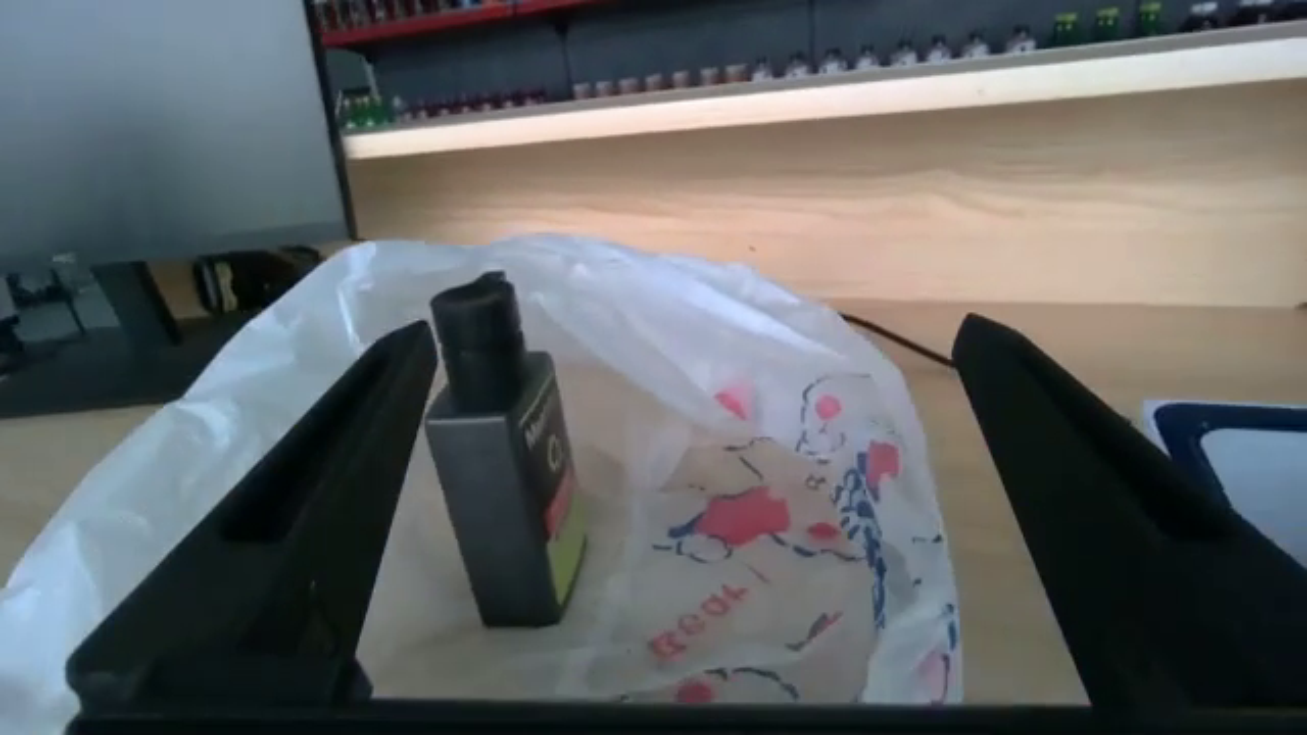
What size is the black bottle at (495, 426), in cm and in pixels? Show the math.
True size ≈ 14.1 cm
Edge pixels: (469, 285), (532, 625)
Size in pixels = √((532 - 469)² + (625 - 285)²) = 346 px
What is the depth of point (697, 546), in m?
0.315
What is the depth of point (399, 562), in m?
0.264
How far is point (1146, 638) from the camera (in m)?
0.074
